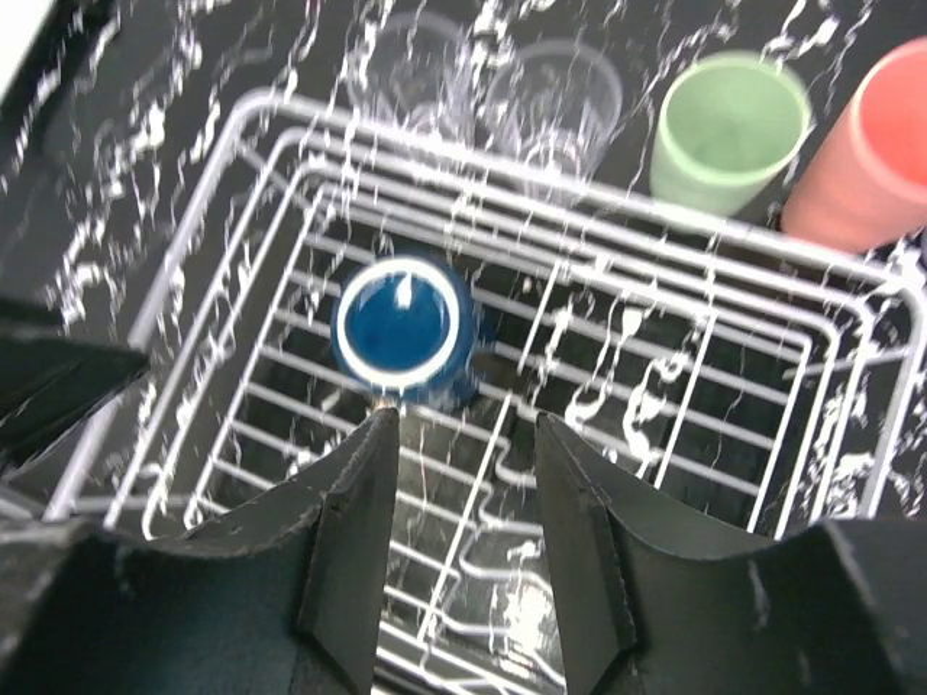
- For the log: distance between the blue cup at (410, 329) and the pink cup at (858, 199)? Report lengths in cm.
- 25.2cm
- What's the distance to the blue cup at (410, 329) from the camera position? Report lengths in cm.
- 31.5cm
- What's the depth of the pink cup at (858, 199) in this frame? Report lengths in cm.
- 30.2cm
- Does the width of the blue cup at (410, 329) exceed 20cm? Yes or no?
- no
